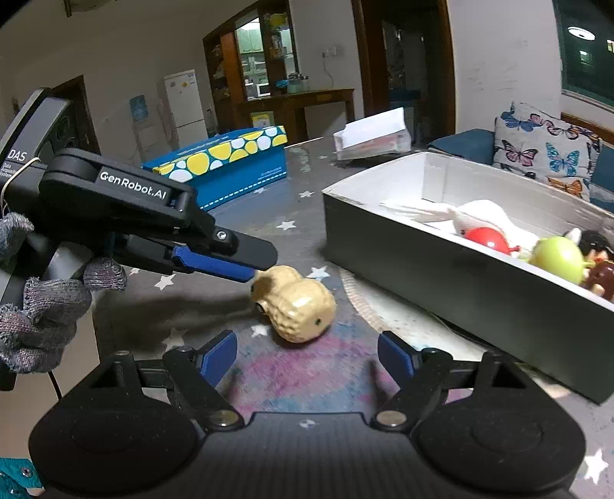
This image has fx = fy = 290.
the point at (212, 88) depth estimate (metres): 3.8
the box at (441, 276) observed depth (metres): 0.2
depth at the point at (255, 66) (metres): 3.6
